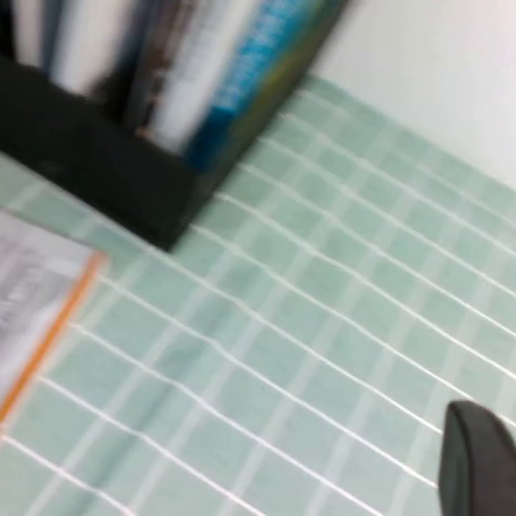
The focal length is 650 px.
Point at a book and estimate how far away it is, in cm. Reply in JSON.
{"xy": [219, 24], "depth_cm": 36.1}
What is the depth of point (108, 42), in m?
0.382
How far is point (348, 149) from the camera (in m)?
0.563
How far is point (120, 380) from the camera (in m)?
0.387
